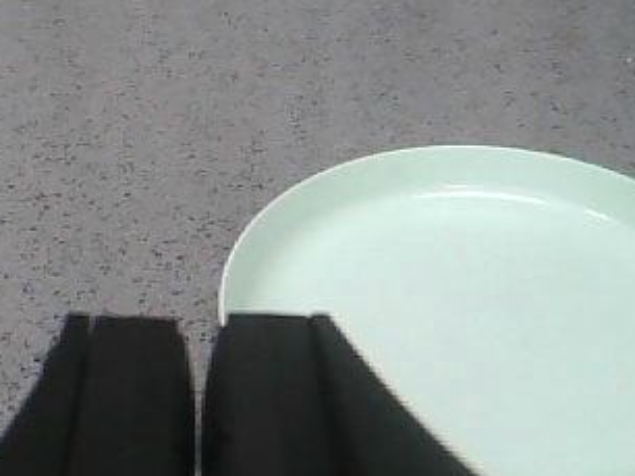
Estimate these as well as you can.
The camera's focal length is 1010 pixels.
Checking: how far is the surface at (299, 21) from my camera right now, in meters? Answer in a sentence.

Along the camera's viewing axis, the surface at (299, 21) is 0.580 m out.

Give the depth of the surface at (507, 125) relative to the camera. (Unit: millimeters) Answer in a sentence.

The surface at (507, 125) sits 483 mm from the camera.

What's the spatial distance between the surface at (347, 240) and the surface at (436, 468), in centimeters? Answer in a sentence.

As the crow flies, the surface at (347, 240) to the surface at (436, 468) is 32.6 cm.

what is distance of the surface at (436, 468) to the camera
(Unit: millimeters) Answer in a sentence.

Relative to the camera, the surface at (436, 468) sits at a depth of 85 mm.

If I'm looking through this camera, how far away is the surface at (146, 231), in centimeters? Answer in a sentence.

In this image, the depth of the surface at (146, 231) is roughly 42.2 cm.

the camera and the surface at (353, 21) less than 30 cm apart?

No

